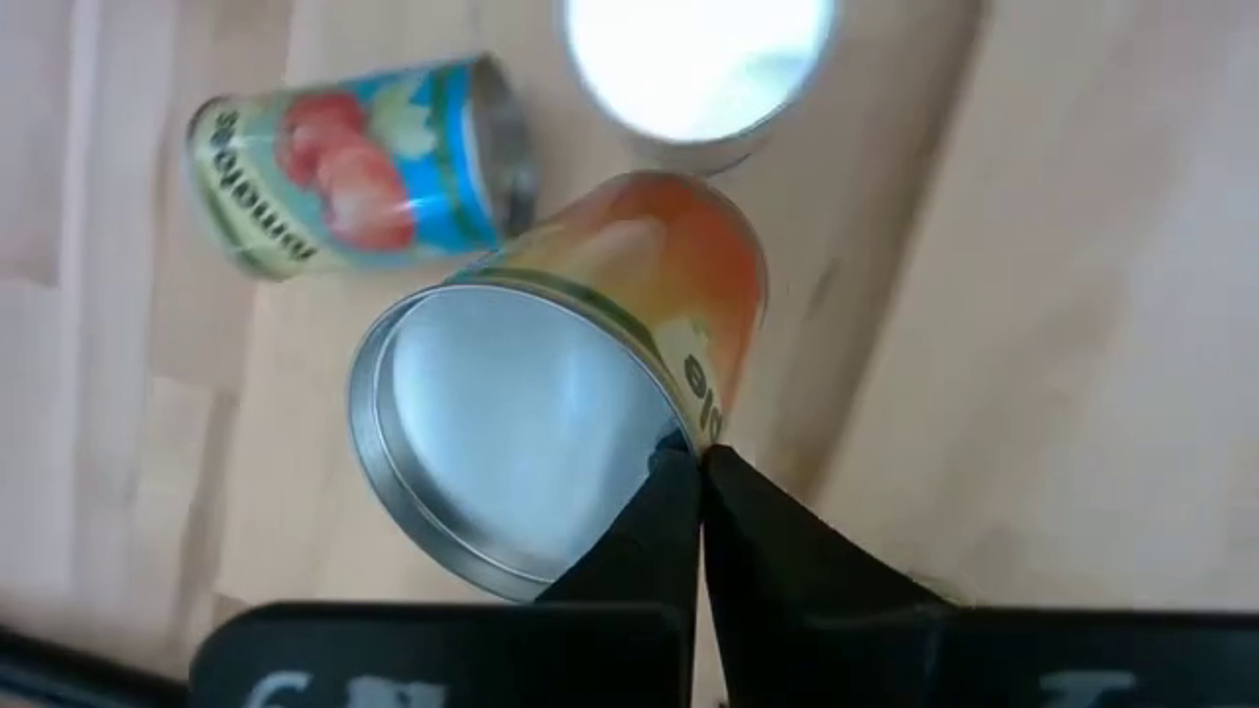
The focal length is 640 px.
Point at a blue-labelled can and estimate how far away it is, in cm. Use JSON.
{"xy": [364, 174], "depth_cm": 20.2}
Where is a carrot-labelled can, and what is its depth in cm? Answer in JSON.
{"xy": [543, 364], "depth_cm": 11.9}
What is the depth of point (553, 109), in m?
0.255
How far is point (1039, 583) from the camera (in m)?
0.226
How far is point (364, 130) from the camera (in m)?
0.201
